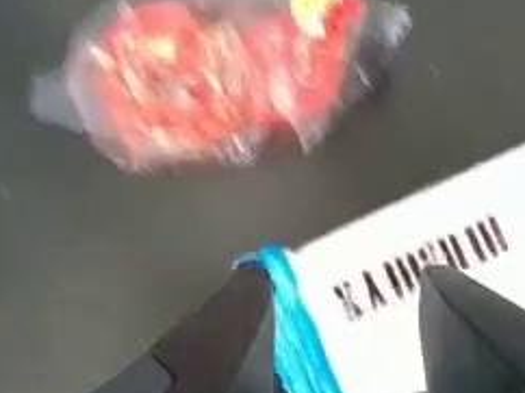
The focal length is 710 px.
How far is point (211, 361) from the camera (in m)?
0.07
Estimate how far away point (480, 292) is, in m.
0.09
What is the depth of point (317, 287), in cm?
12.3
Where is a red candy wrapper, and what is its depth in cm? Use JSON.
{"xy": [215, 68], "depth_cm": 12.5}
